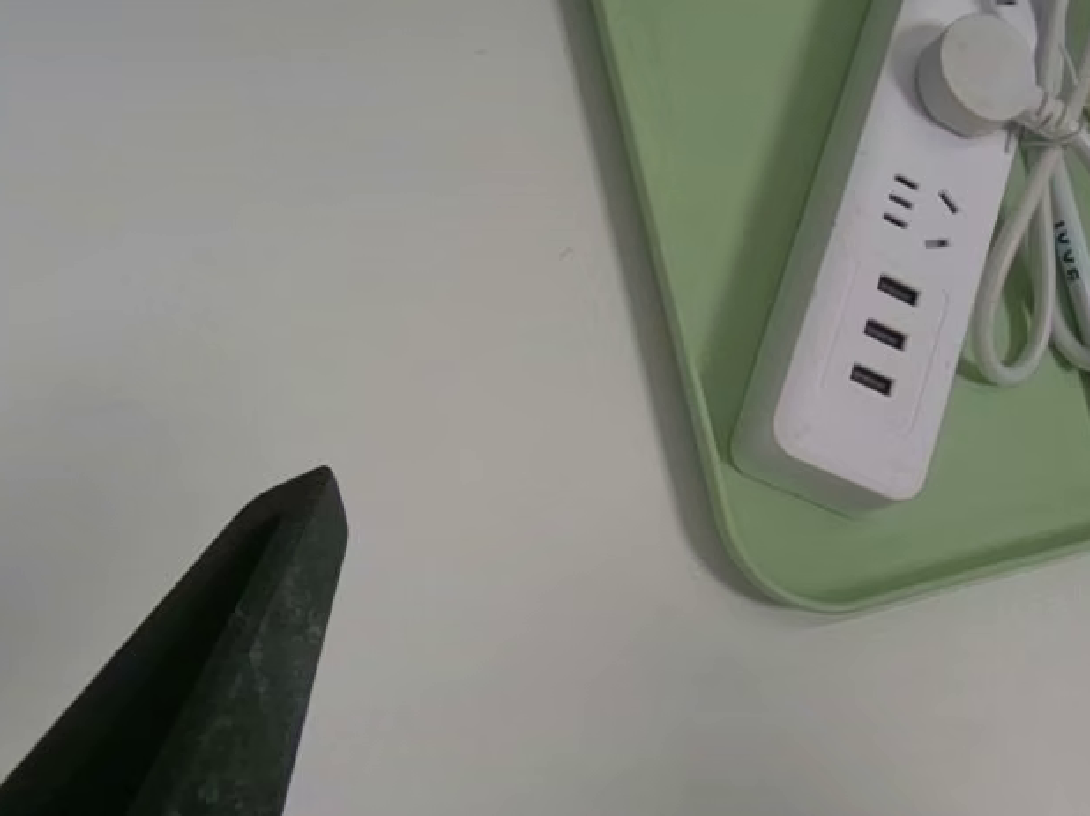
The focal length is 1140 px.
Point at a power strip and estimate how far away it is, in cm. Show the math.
Position in the image: (838, 425)
Edges: (817, 172), (994, 226)
Apparent size = √((994 - 817)² + (226 - 172)²) = 185 px
Actual size ≈ 5.4 cm
Depth = focal length × actual size / apparent size = 1140 × 5.4 / 185 = 33.3 cm
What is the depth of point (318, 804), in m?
0.283
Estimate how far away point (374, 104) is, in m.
0.308
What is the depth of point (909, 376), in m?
0.315
